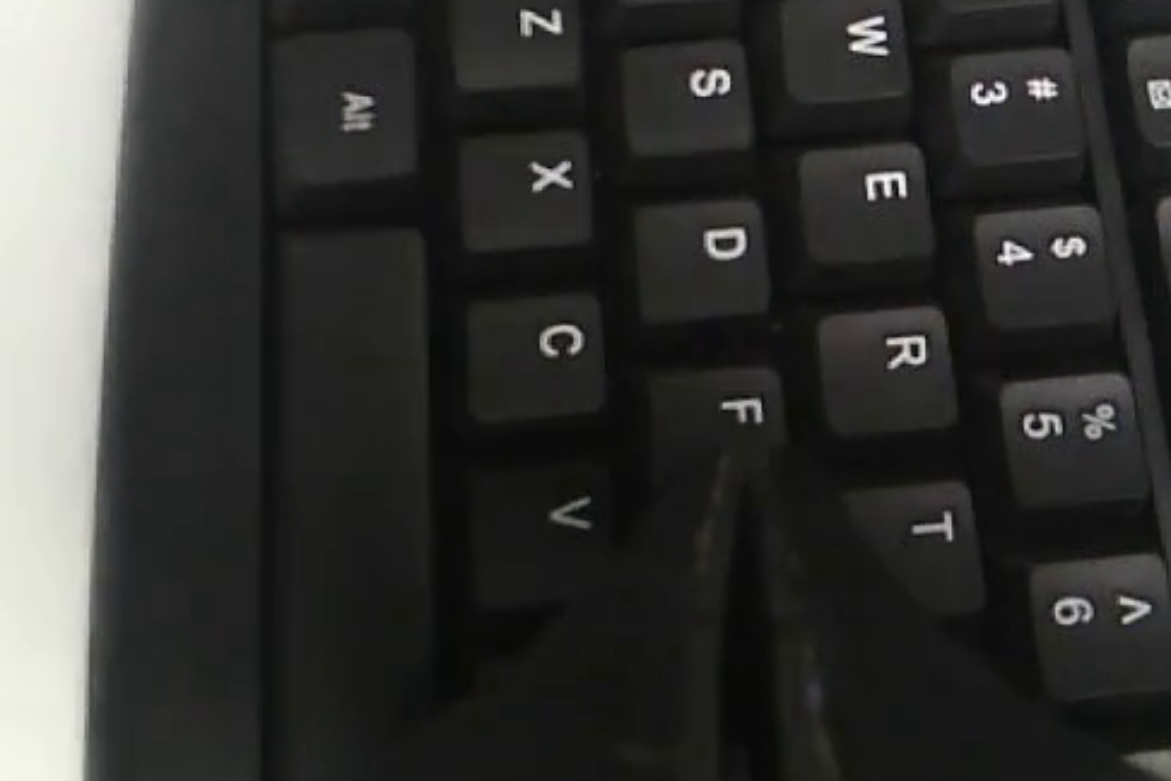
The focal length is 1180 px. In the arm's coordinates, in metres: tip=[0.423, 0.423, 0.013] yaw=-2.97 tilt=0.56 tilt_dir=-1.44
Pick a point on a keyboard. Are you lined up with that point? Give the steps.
Keyboard: pixel (709, 100)
Going straight down, the gripper lands at: (743, 598)
Offset right in the picture ~ -0.005 m
Offset up in the picture ~ 0.055 m
Picture right, in the arm's axes = (cos(yaw), sin(yaw)) = (cos(-2.97), sin(-2.97)) = (-0.985, -0.171)
Picture up, in the arm's axes = (-sin(yaw), cos(yaw)) = (0.171, -0.985)
Move = offset right * picture right + offset up * picture up = -0.005 * (-0.985, -0.171) + 0.055 * (0.171, -0.985) = (0.014, -0.053) m
New position = tip + move = (0.423, 0.423) + (0.014, -0.053) = (0.437, 0.370) m
Distance to move = sqrt(0.014**2 + (-0.053)**2) = 0.055 m
Lined up (within 0.02 m)? 0.055 >= 0.02, so no
